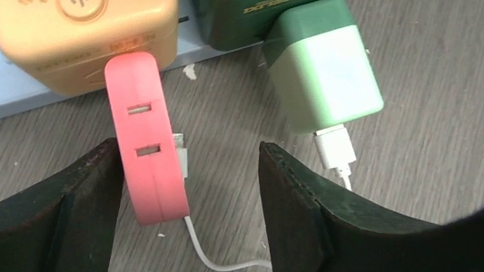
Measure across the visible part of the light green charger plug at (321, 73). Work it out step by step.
Actual span: about 4.3 cm
Edge pixels: (298, 6), (339, 124)
Span in pixels = sqrt((339 - 298)^2 + (124 - 6)^2) = 125 px
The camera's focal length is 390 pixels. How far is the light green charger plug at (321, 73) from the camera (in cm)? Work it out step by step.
Depth = focal length * actual span / span in pixels = 390 * 4.3 / 125 = 13.4 cm
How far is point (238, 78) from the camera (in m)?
0.205
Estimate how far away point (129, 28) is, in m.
0.117
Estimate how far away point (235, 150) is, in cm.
19.7
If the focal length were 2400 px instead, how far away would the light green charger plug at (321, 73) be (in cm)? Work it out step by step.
Depth = focal length * actual span / span in pixels = 2400 * 4.3 / 125 = 82.6 cm
